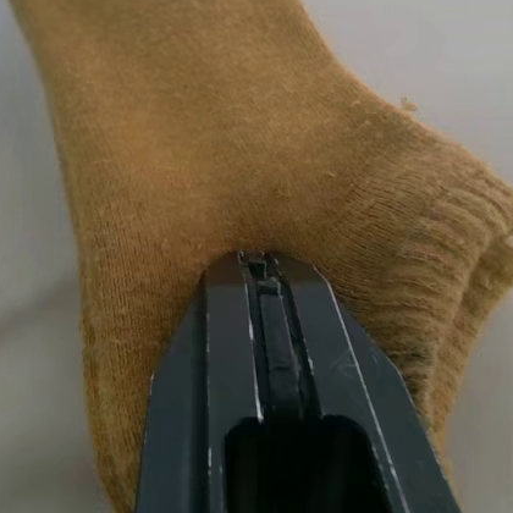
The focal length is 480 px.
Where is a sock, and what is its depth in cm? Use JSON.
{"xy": [216, 133], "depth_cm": 10.8}
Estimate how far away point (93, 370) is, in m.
0.081
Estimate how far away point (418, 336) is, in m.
0.076
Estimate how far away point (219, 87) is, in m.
0.113
